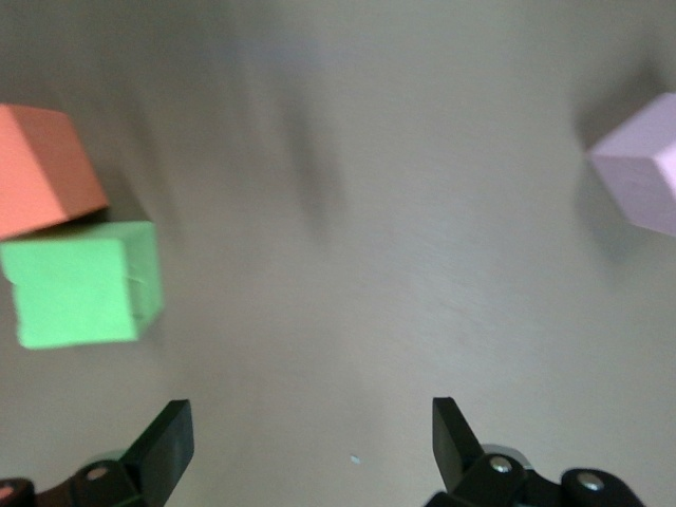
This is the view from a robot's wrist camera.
(1) In the camera's view, shifting the gripper which way, left or right, would narrow the sideways gap to the orange block at 48,168?
Solution: left
(2) If you had to nudge the orange block at 48,168 into the gripper's reach, which direction, left or right, in the camera frame would you nudge it?
Solution: right
(3) After flipping this image so left swaps with right, is the green block at 86,285 on the left or right?
Solution: right
